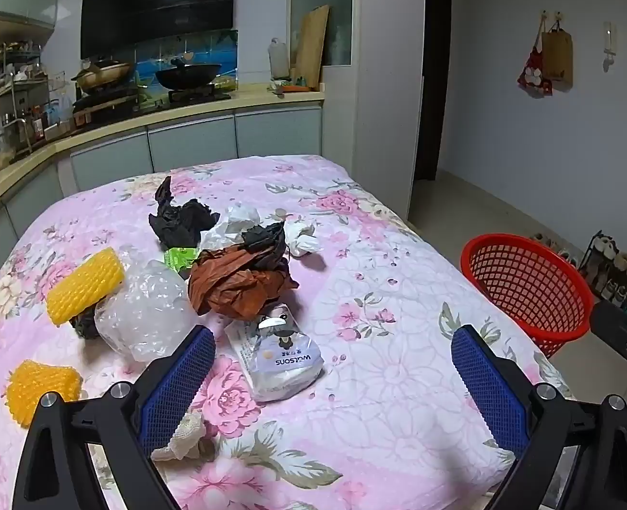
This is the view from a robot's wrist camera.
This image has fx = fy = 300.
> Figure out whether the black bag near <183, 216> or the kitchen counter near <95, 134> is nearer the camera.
The black bag
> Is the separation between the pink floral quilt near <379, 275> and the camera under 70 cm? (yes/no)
Yes
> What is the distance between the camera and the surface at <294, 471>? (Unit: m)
Roughly 0.137 m
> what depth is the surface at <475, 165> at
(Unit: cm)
Roughly 201.3 cm
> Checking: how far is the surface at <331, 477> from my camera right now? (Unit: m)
Roughly 0.134 m
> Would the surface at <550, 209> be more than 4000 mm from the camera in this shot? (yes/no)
No
